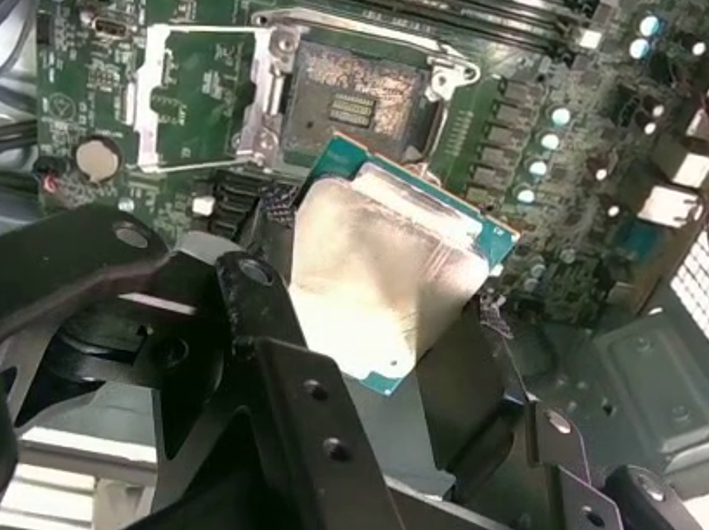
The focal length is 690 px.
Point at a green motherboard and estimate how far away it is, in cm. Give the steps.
Pixel: (503, 49)
Edges: (40, 116), (687, 116)
Apparent size = 687 - 40 = 647 px
True size: about 29.6 cm
Depth = focal length * true size / apparent size = 690 * 29.6 / 647 = 31.6 cm
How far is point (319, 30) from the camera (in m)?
0.29
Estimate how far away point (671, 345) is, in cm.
30.2
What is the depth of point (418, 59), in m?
0.30
